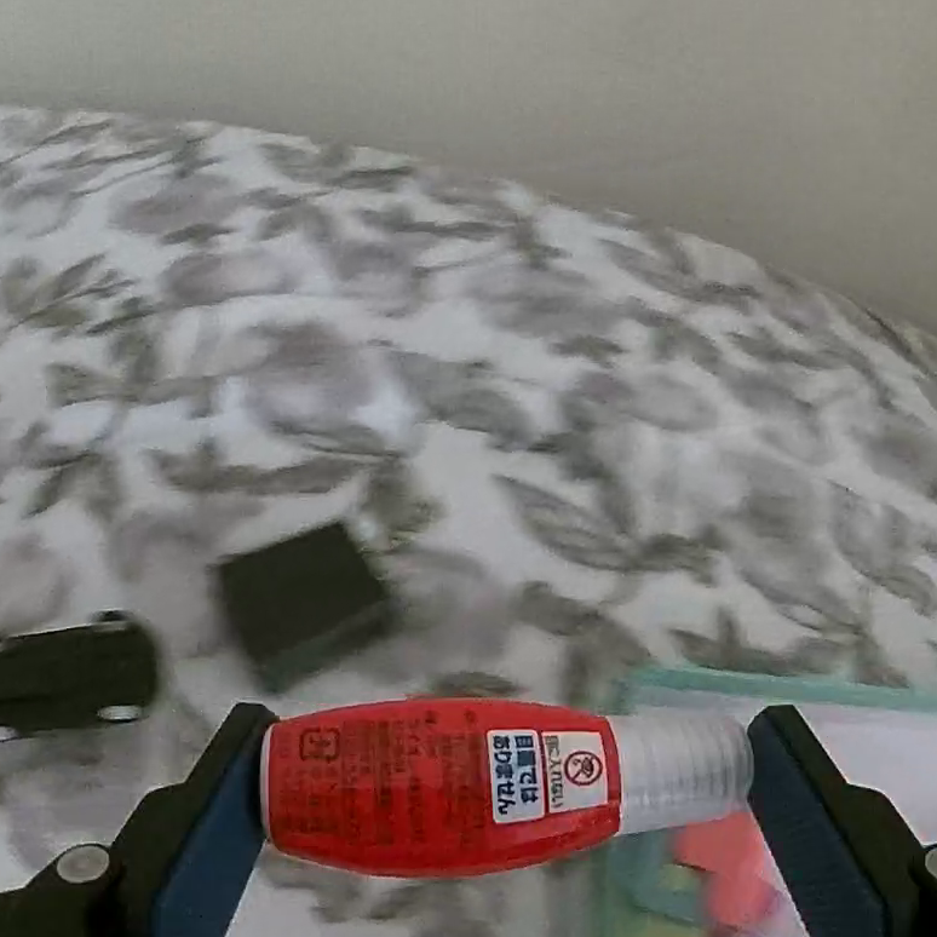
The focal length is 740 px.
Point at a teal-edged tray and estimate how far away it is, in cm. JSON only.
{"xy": [828, 691], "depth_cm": 25.0}
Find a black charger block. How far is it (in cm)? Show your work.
Position in the image: (304, 604)
Edges: (277, 542), (335, 664)
Span in the image = √((335 − 277)² + (664 − 542)²) = 135 px
True span ≈ 4.4 cm
Depth = focal length × true span / span in the image = 740 × 4.4 / 135 = 24.1 cm
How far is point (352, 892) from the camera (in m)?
0.21
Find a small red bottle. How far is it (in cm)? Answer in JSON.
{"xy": [441, 794], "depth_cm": 9.8}
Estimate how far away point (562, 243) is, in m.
0.39
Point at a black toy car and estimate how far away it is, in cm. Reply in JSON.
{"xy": [59, 679], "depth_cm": 19.6}
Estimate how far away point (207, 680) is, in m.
0.23
